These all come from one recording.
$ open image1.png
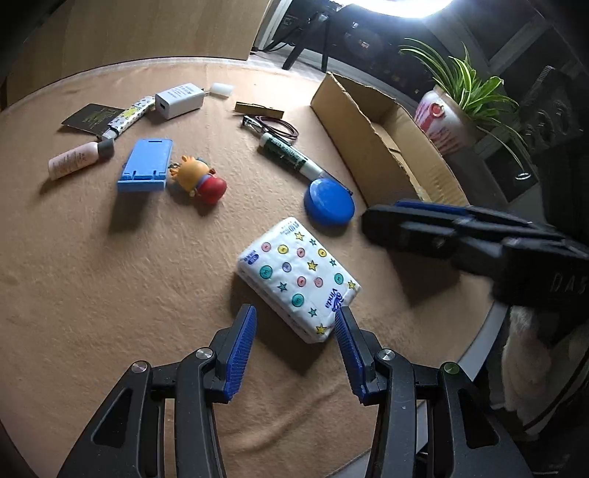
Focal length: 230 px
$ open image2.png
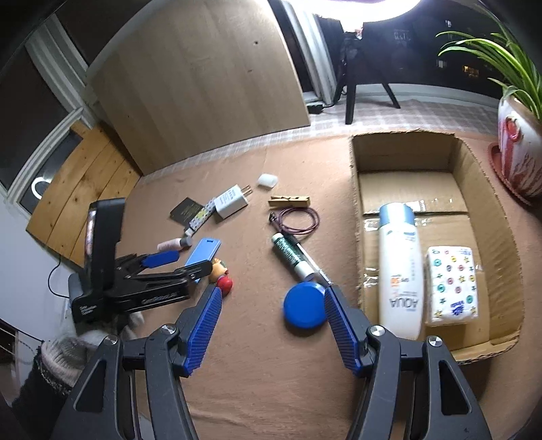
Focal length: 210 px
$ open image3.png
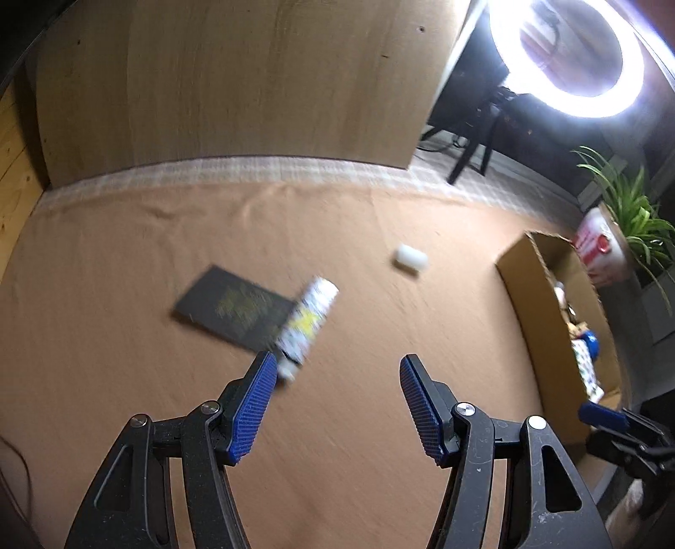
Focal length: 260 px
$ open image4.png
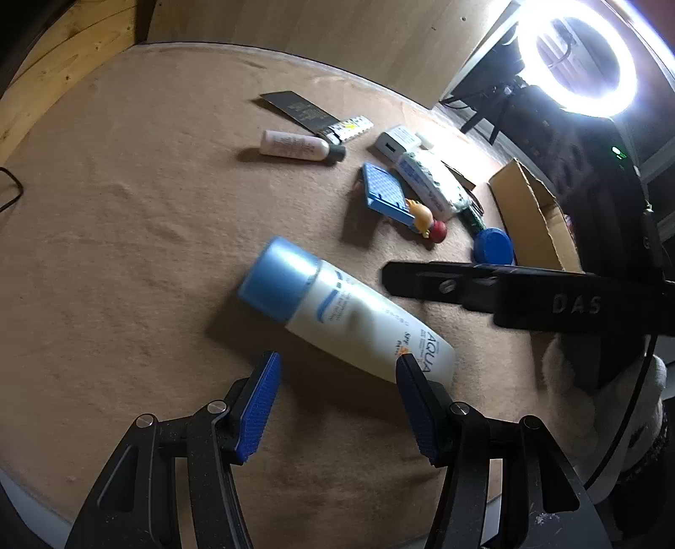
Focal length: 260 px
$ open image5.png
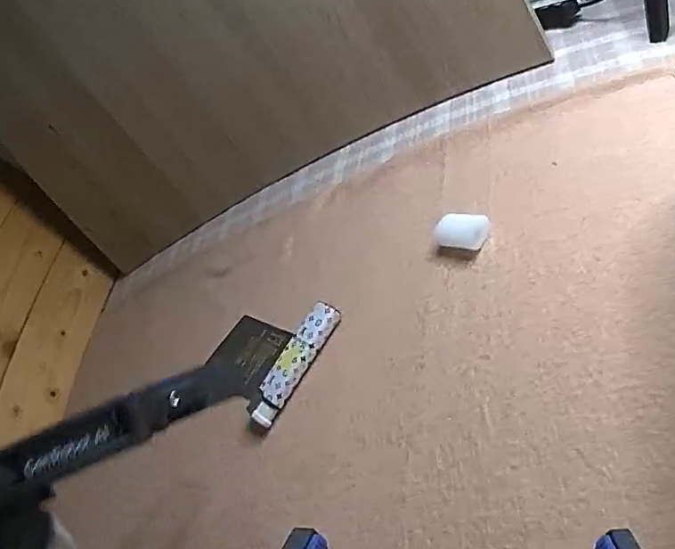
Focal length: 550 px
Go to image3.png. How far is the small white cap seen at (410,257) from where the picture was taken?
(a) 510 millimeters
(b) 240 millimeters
(b)
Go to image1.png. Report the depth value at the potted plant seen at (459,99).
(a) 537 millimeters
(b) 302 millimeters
(b)
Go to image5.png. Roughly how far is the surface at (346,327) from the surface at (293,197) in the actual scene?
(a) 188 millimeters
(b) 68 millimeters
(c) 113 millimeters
(a)
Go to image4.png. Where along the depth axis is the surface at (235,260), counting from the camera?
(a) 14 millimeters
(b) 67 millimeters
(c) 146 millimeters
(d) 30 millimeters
(c)
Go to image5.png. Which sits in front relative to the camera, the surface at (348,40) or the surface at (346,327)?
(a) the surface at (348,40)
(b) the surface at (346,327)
(b)
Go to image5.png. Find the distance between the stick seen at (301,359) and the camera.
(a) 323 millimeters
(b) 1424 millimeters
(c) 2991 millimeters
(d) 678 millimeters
(a)
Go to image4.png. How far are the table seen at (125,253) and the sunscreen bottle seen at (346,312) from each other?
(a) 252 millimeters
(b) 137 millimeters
(b)
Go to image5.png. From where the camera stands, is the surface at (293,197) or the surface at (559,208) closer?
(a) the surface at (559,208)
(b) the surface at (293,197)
(a)
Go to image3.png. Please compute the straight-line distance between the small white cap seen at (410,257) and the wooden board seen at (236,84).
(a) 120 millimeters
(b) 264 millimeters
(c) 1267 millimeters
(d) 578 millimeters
(b)
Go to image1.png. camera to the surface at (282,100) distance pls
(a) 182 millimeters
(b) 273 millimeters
(b)
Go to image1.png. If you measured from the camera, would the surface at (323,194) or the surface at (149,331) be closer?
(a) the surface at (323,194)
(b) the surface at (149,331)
(b)
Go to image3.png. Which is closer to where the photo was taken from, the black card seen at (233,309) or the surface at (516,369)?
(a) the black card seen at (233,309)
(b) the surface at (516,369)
(a)
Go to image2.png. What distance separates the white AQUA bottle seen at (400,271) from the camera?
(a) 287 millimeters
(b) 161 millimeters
(b)
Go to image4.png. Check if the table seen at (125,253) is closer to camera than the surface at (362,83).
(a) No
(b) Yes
(b)
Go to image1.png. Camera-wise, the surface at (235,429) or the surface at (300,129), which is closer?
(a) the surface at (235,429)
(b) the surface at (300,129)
(a)
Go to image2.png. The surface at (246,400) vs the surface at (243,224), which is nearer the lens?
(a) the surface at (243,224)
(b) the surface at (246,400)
(b)
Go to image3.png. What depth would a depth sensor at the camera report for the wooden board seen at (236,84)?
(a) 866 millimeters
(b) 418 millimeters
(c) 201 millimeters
(c)
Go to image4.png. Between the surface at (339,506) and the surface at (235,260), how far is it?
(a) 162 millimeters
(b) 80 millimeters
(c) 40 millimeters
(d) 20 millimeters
(a)
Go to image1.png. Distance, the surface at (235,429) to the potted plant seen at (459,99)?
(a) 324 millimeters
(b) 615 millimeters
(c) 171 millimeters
(b)
